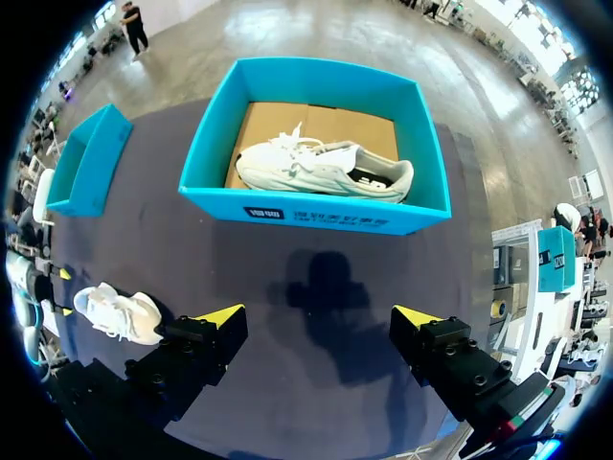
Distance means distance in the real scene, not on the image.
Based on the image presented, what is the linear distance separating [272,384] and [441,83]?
2965 millimetres

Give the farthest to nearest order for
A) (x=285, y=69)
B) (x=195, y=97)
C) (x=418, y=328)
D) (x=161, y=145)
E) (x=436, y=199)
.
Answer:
(x=195, y=97) > (x=161, y=145) > (x=285, y=69) > (x=436, y=199) > (x=418, y=328)

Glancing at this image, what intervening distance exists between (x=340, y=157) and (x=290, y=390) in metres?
0.414

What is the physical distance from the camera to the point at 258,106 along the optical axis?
38.5cm

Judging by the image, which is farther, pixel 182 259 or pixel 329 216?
pixel 182 259

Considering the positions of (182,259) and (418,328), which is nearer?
(418,328)

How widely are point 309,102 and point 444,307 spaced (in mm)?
552

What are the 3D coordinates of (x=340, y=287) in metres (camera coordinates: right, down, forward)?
(0.036, 0.092, 0.347)

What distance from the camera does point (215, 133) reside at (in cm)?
26.8

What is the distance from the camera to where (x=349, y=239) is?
363 mm

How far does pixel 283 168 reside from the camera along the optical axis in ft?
0.933

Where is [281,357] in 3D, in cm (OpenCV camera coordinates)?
(-7.1, 22.2, 31.4)

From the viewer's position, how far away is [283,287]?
1.105 ft

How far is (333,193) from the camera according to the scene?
292 mm

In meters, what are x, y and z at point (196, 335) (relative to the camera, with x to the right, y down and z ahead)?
(-0.048, 0.039, 0.061)

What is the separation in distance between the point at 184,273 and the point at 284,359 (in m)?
0.249

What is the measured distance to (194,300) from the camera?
31.3 cm

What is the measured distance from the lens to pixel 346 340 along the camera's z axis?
1.088 feet

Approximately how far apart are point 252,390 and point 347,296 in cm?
27.2

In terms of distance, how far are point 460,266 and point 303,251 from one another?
14.09 inches

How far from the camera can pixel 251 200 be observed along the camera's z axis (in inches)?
9.21

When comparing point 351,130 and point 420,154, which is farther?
point 351,130

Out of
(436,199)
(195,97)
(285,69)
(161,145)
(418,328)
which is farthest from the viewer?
(195,97)
